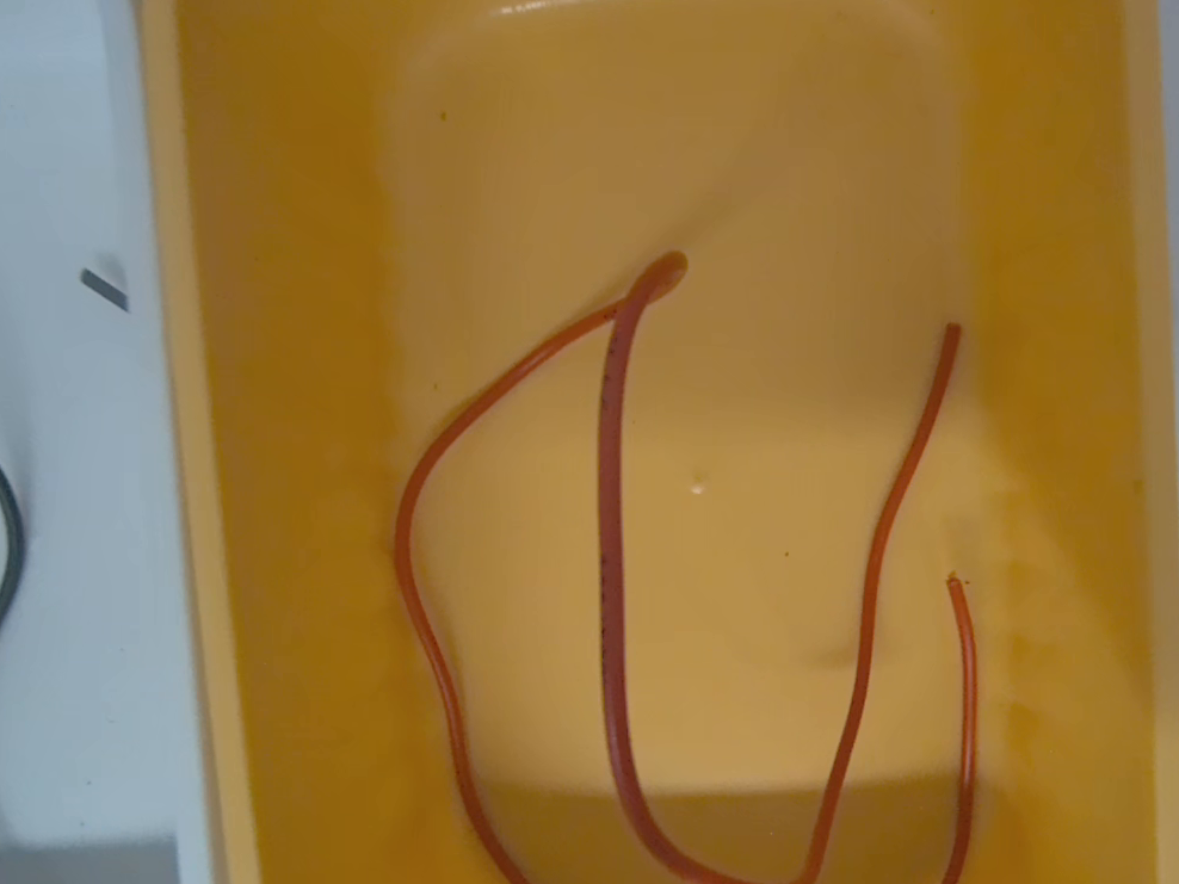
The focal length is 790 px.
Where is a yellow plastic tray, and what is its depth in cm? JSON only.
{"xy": [544, 31], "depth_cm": 18.5}
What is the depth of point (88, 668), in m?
0.195
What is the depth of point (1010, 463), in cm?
17.7
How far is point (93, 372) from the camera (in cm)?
19.3
